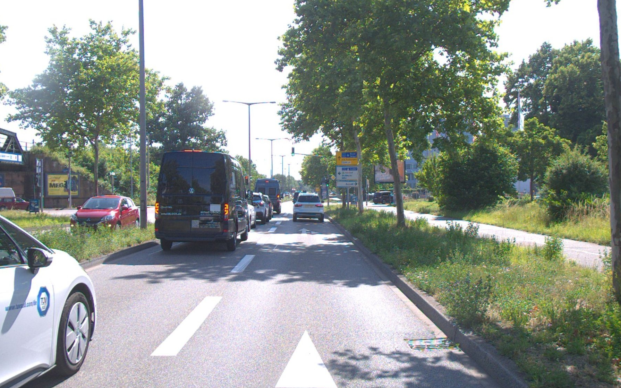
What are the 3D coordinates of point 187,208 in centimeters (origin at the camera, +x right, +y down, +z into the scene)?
(-313, 35, 1424)

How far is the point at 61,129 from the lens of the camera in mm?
38713

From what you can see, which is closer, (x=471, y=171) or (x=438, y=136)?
(x=438, y=136)

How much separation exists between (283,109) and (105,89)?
17.6 meters

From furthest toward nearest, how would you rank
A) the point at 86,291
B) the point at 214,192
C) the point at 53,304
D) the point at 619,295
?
the point at 214,192 > the point at 619,295 > the point at 86,291 > the point at 53,304

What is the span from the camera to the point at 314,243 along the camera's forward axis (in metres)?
17.7

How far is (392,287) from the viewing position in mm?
9487

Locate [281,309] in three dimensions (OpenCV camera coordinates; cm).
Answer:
(-40, 149, 757)

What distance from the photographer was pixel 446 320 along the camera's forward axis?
6634 millimetres

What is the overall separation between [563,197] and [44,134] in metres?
34.5

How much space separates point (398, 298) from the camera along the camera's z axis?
8.49 meters

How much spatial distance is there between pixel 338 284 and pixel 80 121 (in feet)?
97.4

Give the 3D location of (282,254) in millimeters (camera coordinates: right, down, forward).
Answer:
(-712, 1499, 14515)

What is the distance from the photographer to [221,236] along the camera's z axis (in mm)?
14208

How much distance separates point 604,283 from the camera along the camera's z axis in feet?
21.6

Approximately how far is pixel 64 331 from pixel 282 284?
18.0 ft

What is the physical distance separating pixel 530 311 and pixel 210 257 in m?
8.91

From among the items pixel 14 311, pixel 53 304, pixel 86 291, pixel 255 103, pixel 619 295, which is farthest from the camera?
pixel 255 103

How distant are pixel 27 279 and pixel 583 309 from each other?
16.6 feet

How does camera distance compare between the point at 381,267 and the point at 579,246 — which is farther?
the point at 579,246

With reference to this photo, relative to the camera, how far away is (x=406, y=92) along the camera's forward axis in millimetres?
18546

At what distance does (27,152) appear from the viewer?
223ft

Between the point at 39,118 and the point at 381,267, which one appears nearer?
the point at 381,267
